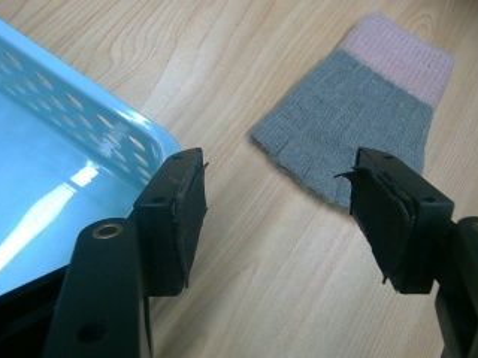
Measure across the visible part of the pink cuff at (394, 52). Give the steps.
True span ≈ 8.6 cm
Endpoints: (355, 28), (445, 83)
Span in pixels = sqrt((445 - 355)^2 + (83 - 28)^2) = 105 px
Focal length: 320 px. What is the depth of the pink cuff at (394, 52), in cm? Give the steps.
Depth = focal length * true span / span in pixels = 320 * 8.6 / 105 = 26.2 cm
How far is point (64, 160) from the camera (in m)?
0.183
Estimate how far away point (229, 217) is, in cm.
19.3
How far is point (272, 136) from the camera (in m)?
0.212
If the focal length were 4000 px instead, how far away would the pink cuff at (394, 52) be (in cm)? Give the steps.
Depth = focal length * true span / span in pixels = 4000 * 8.6 / 105 = 327.6 cm
